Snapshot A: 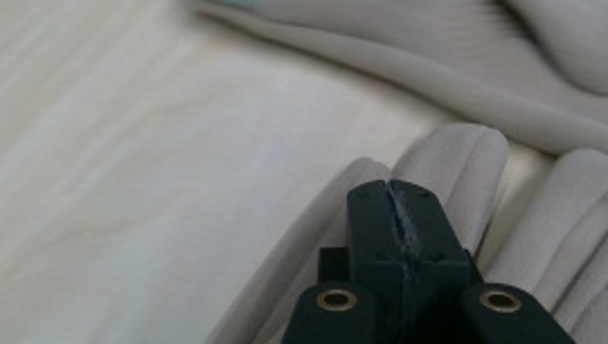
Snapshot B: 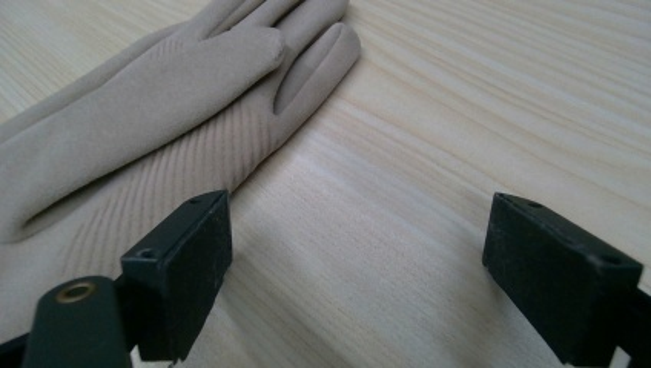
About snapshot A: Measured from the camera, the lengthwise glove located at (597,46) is 5.2in away.
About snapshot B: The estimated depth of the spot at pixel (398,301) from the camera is 3.9in.
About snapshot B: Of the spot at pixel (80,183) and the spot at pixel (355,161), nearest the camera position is the spot at pixel (80,183).
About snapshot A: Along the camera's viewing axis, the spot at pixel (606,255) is 3.7in out.
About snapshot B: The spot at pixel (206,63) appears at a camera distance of 4.5in.
